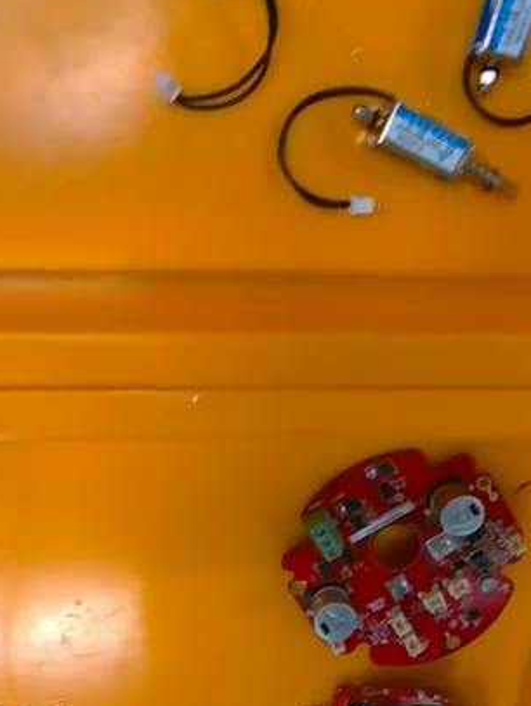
[request] Which is further off, the surface at (368, 52) or the surface at (288, 535)?
[reply] The surface at (288, 535).
[request] Which is further off, the surface at (486, 96) or the surface at (472, 372)?
[reply] The surface at (486, 96).
[request] What's the camera's distance to the surface at (240, 290) in cm?
[reply] 22.7 centimeters.
[request] Please tell me the depth of the surface at (144, 224) as seen from the camera. (Unit: cm)
[reply] 23.2 centimeters.
[request] How far is the surface at (0, 512) from me, looking through this camera in cm?
[reply] 25.3 centimeters.
[request] What's the straight distance from the surface at (240, 290) over to the surface at (288, 535) in cm?
[reply] 10.5 centimeters.
[request] distance the surface at (368, 52) and the surface at (144, 224)
(Unit: cm)
[reply] 9.0 centimeters.
